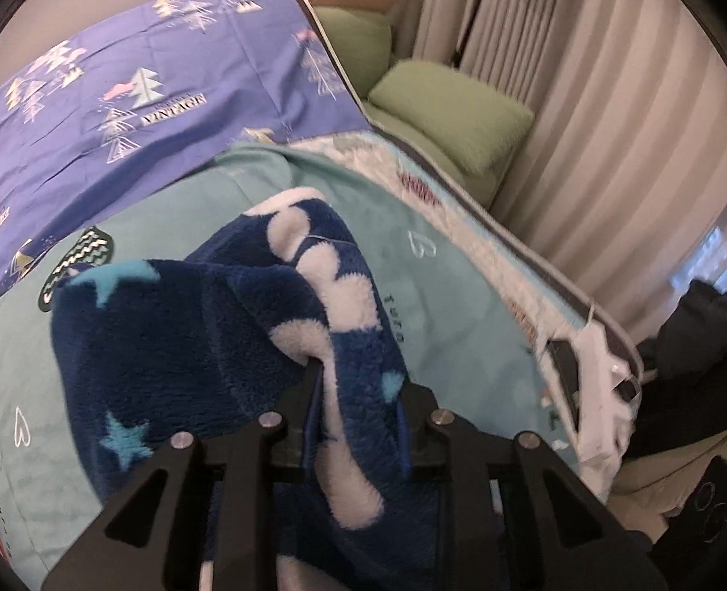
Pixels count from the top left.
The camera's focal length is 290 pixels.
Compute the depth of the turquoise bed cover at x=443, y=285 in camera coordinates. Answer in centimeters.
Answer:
36.3 centimetres
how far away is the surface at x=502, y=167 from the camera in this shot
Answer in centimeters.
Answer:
85.8 centimetres
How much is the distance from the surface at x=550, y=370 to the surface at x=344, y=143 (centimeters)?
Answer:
56.8 centimetres
